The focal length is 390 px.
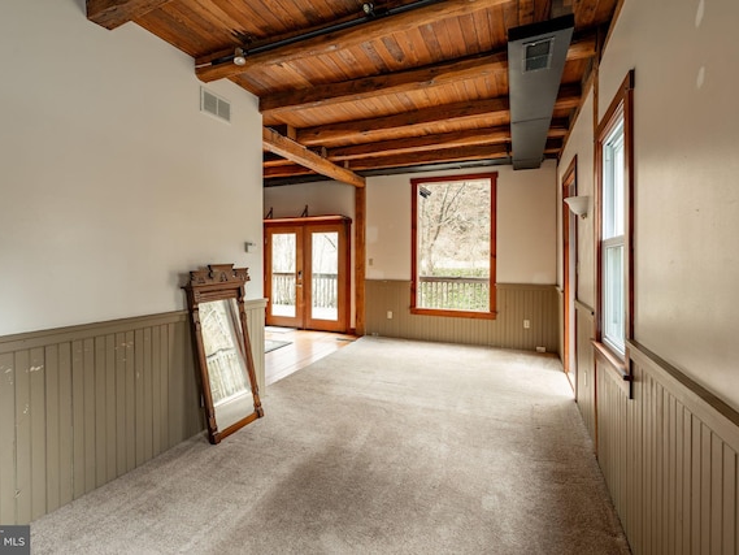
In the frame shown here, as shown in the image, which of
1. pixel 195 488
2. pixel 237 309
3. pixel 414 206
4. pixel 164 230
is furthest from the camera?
pixel 414 206

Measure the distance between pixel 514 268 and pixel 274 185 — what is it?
4.63 m

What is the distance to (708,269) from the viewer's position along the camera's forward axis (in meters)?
1.20

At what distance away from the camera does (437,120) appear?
4111mm

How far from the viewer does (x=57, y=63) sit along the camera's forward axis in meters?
2.07

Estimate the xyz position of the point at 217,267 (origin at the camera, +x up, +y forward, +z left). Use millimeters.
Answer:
(82, 3067, 1219)

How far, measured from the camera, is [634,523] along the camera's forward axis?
184 centimetres

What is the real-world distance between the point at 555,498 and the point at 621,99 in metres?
2.20

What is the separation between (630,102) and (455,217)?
4.57 m

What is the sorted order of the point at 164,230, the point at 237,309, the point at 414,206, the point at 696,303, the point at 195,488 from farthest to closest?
the point at 414,206, the point at 237,309, the point at 164,230, the point at 195,488, the point at 696,303

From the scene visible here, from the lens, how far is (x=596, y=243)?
2741 mm

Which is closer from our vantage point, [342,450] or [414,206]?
[342,450]

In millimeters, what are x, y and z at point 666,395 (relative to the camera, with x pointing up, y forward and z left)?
(-434, 1466, -1088)

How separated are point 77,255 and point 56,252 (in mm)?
106

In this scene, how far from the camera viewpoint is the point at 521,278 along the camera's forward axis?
6.03 meters

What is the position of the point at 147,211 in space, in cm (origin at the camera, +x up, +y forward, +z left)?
(45, 257, 150)

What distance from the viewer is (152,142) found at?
2594 millimetres

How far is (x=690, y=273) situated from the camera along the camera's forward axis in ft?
4.36

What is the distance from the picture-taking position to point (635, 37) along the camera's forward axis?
1.88 meters

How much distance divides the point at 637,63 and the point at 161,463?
353 centimetres

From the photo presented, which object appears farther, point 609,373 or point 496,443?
point 496,443

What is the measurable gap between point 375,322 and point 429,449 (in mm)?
4122
